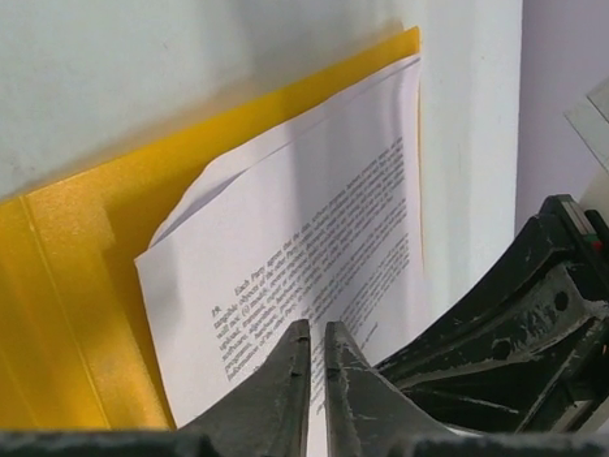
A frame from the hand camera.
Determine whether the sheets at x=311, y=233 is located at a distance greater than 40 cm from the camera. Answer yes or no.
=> no
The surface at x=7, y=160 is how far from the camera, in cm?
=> approx. 11.0 cm
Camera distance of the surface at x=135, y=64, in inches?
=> approx. 5.4 in
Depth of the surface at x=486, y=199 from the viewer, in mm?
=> approx. 527 mm
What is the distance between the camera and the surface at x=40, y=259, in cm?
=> approx. 11.9 cm
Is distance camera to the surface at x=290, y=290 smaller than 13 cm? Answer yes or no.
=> no
